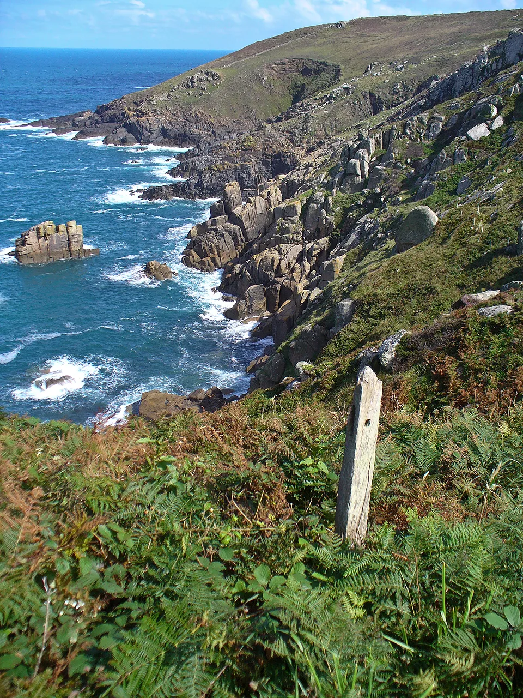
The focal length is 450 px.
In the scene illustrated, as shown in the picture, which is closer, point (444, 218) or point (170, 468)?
point (170, 468)

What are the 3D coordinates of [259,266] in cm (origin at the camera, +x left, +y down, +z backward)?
(22, -723, -3972)

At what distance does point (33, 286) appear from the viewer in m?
45.4

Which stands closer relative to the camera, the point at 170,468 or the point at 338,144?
the point at 170,468

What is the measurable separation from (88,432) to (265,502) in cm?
311

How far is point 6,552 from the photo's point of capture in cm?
380

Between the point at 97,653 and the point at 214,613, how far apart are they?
34.5 inches

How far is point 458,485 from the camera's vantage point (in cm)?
571

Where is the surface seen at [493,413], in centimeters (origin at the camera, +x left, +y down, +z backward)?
(-437, 121, -847)

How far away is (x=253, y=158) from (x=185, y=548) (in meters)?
83.1

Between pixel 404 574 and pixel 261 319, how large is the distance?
113 ft

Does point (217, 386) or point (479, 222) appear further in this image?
point (217, 386)

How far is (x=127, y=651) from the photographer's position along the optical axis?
3.13 meters

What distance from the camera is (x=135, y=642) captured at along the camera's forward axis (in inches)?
128

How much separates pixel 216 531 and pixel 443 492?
9.79ft

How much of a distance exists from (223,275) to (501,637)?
45.0 m

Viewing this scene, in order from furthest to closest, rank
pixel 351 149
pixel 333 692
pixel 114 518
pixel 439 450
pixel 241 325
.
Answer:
pixel 351 149 → pixel 241 325 → pixel 439 450 → pixel 114 518 → pixel 333 692

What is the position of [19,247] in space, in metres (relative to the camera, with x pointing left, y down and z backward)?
(26.54, -11.10, -49.47)

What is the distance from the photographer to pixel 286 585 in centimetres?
384

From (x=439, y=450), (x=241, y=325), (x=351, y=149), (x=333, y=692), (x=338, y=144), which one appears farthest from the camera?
(x=338, y=144)

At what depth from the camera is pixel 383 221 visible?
3250cm

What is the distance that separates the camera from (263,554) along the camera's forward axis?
169 inches

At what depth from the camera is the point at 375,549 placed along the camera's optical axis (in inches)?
172
